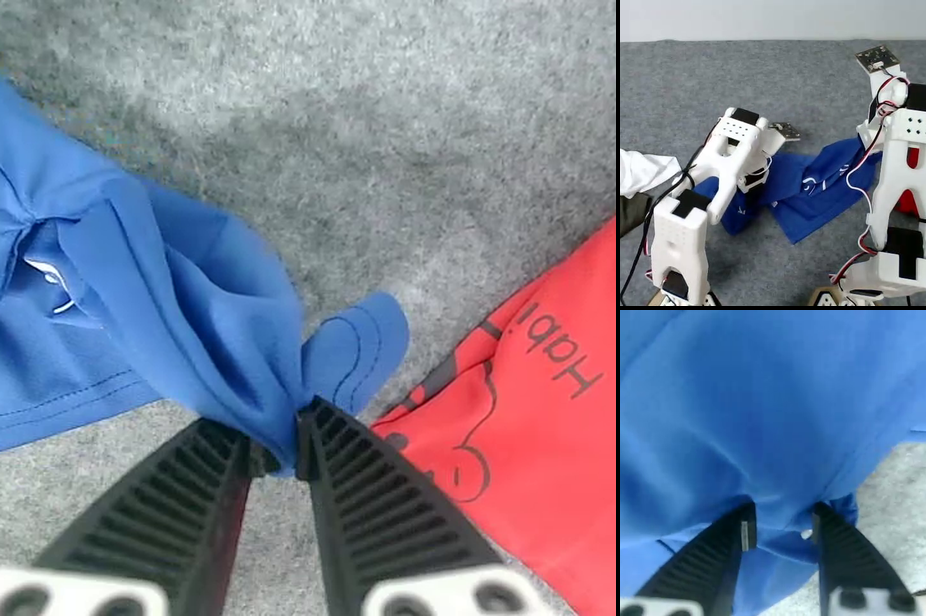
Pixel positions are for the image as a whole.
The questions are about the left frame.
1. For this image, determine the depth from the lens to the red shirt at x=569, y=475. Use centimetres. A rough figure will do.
I'd estimate 25 centimetres.
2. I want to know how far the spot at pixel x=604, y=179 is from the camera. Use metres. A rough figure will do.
0.24 metres or so.
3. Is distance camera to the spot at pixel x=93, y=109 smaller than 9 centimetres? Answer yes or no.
No.
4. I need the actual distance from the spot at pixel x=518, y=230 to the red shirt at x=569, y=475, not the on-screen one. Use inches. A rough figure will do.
About 4 inches apart.
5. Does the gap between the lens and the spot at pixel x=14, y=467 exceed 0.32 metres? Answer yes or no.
No.
